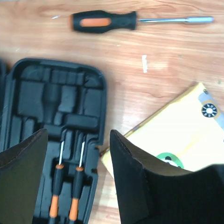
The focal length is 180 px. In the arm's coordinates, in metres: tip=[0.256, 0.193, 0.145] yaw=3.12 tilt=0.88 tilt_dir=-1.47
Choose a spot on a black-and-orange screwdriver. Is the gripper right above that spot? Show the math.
Black-and-orange screwdriver: pixel (103, 22)
Where the gripper would land: (92, 124)
Error right in the picture ≈ 0.016 m
Error up in the picture ≈ 0.142 m
Picture right, in the arm's axes = (cos(yaw), sin(yaw)) = (cos(3.12), sin(3.12)) = (-1.000, 0.022)
Picture up, in the arm's axes = (-sin(yaw), cos(yaw)) = (-0.022, -1.000)
Move = error right * picture right + error up * picture up = 0.016 * (-1.000, 0.022) + 0.142 * (-0.022, -1.000) = (-0.019, -0.142) m
New position = tip + move = (0.256, 0.193) + (-0.019, -0.142) = (0.237, 0.051) m
Distance to move = sqrt((-0.019)^2 + (-0.142)^2) = 0.143 m
Lined up (within 0.02 m)? 0.143 >= 0.02, so no
